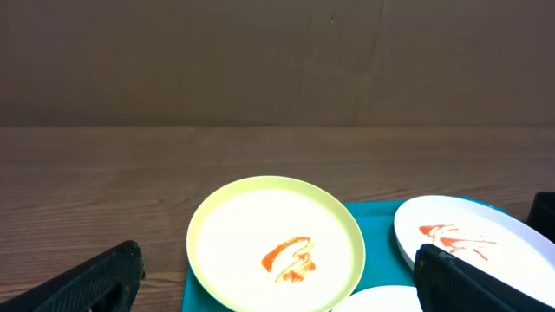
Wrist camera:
Along the approach vector, what's the offset from the TCP to the plate at x=276, y=252? Use metres.
Answer:
0.151m
